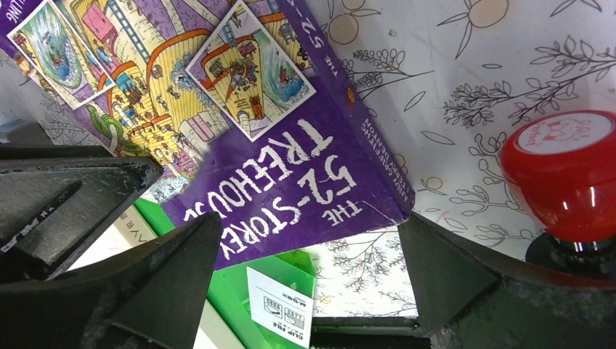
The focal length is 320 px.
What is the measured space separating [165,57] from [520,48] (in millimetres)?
129

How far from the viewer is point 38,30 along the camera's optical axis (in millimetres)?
139

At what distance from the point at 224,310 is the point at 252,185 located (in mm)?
185

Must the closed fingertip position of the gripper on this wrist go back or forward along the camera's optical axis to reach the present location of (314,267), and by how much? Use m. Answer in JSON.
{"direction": "forward", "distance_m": 0.060}

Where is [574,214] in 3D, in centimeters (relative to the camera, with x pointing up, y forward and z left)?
(-1.1, 9.5, -8.0)

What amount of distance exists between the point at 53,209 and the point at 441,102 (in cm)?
18.0

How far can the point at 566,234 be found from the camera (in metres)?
0.102

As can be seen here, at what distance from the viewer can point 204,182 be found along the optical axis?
15.8 centimetres

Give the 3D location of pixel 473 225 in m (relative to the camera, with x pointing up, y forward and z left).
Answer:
(-0.022, 0.147, -0.077)

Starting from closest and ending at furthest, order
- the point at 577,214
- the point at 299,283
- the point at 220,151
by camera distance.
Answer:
the point at 577,214 → the point at 220,151 → the point at 299,283

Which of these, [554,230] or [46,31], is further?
[46,31]

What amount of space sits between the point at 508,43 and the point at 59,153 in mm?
212

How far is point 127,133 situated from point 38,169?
0.040 meters

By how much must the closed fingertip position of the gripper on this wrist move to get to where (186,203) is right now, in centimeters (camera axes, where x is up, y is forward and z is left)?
(0.4, 2.3, 6.8)

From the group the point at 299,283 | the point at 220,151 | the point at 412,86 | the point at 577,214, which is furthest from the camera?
the point at 299,283

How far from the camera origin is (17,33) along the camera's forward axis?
0.144 meters

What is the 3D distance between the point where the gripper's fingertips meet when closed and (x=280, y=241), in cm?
2.4

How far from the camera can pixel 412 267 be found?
13.0 centimetres

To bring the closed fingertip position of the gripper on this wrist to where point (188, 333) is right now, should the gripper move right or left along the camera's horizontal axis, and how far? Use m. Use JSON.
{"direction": "left", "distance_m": 0.042}

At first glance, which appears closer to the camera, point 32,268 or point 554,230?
point 554,230

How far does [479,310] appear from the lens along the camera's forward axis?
0.078 m

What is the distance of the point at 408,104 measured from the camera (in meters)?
0.125

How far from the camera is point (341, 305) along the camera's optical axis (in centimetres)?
22.5

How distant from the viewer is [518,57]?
0.338ft

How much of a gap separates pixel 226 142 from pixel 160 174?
0.052 metres

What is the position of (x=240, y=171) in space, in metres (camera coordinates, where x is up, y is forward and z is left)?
(0.003, 0.145, 0.033)

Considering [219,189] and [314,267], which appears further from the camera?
[314,267]
